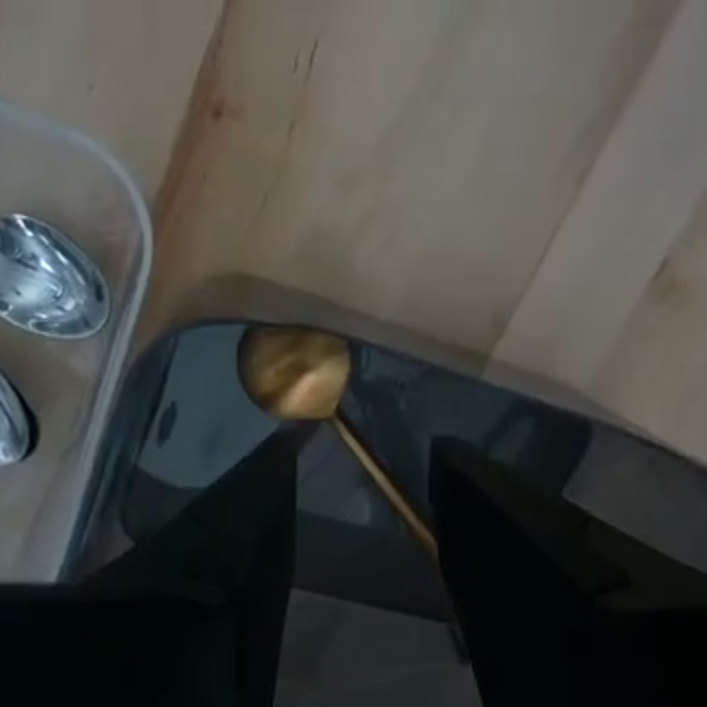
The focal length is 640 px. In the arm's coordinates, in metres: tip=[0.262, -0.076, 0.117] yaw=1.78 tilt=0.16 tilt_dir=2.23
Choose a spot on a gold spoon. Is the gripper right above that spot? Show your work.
Gold spoon: at (297, 374)
Going straight down, the gripper lands at: (296, 315)
Offset right in the picture ≈ -0.001 m
Offset up in the picture ≈ -0.019 m
Picture right, in the arm's axes = (cos(yaw), sin(yaw)) = (cos(1.78), sin(1.78)) = (-0.208, 0.978)
Picture up, in the arm's axes = (-sin(yaw), cos(yaw)) = (-0.978, -0.208)
Move = offset right · picture right + offset up · picture up = -0.001 · (-0.208, 0.978) + (-0.019) · (-0.978, -0.208) = (0.019, 0.003) m
New position = tip + move = (0.262, -0.076) + (0.019, 0.003) = (0.281, -0.073) m
Distance to move = √(0.019² + 0.003²) = 0.019 m
Lined up (within 0.02 m)? 0.019 < 0.02, so yes
